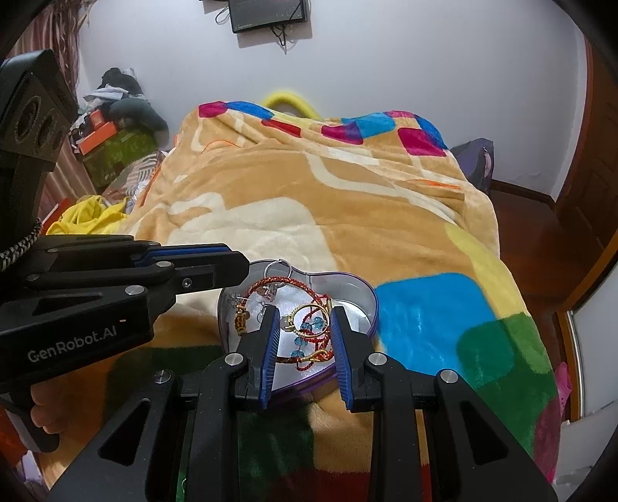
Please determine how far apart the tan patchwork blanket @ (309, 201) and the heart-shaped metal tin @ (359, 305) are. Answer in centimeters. ~14.7 centimeters
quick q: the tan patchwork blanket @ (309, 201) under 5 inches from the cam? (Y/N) N
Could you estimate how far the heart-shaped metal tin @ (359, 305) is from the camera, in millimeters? ~143 millimeters
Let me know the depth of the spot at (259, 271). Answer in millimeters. ~165 millimeters
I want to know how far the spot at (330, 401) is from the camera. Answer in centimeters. ~11.9 centimeters
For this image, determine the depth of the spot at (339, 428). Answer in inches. ~4.1 inches
